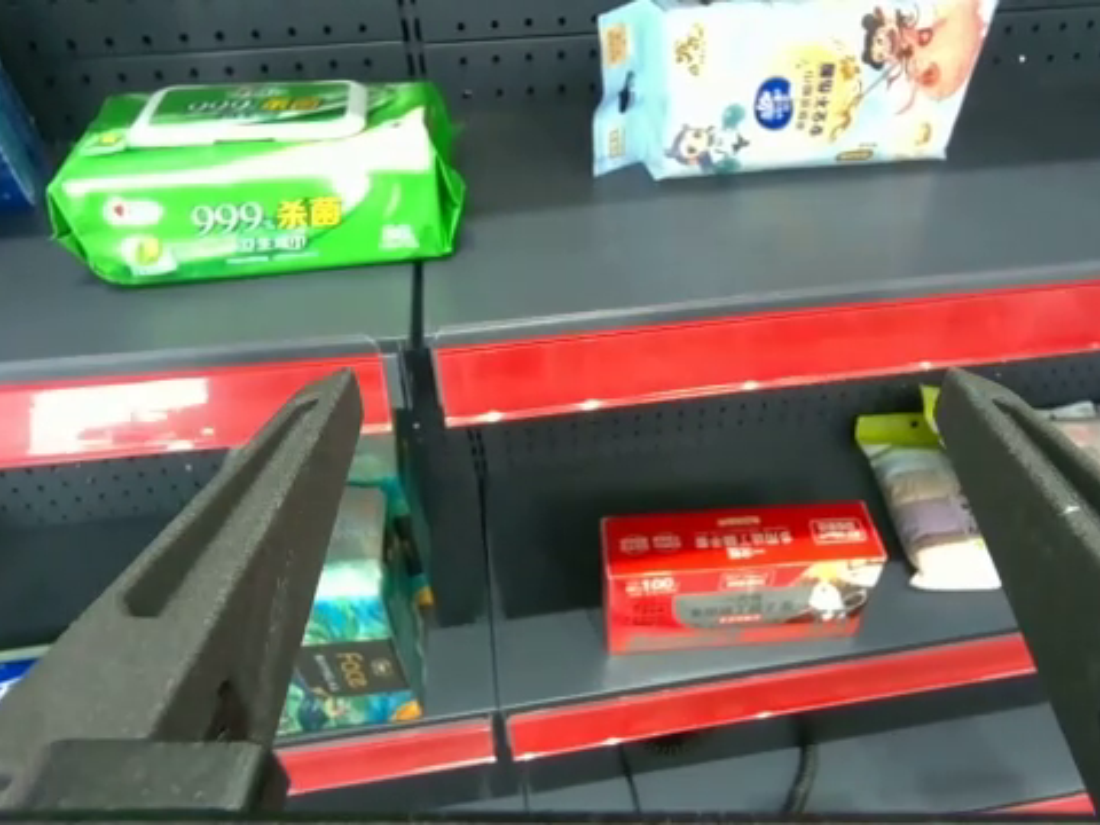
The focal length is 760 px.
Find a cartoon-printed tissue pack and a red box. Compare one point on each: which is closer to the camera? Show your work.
Cartoon-printed tissue pack: pixel (752, 83), depth ≈ 45.8 cm
Red box: pixel (752, 574), depth ≈ 63.2 cm
Comparison: 45.8 < 63.2
Closer to the camera: cartoon-printed tissue pack
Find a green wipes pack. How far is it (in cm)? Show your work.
Pixel: (255, 179)
Edges: (48, 196), (448, 161)
Apparent size = sqrt((448 - 48)^2 + (196 - 161)^2) = 402 px
Real size ≈ 19.5 cm
Depth = focal length * real size / apparent size = 760 * 19.5 / 402 = 36.9 cm
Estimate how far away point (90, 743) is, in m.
0.063
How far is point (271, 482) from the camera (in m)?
0.098
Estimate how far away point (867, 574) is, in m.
0.646
